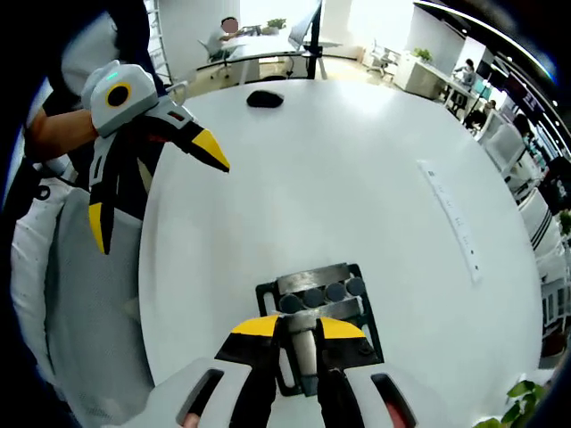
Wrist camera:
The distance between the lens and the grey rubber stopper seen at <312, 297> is 167 mm.
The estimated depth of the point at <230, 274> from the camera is 236 mm.
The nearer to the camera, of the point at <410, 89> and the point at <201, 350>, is the point at <201, 350>.
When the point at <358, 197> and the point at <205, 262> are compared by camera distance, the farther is the point at <358, 197>.
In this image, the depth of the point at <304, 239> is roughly 261 mm.
